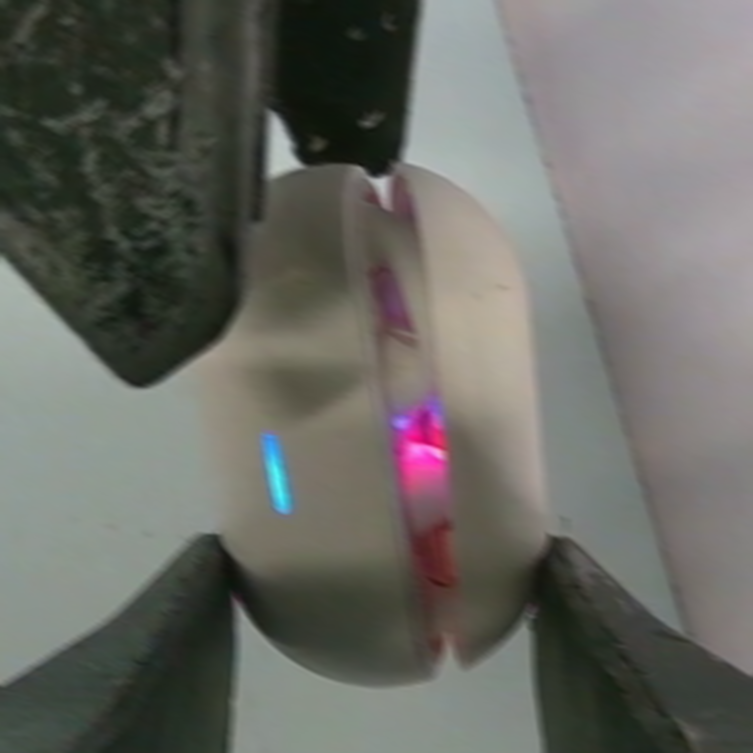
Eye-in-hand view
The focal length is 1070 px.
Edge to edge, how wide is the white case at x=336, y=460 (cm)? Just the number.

4.0

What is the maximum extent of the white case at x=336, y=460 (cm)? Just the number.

6.4

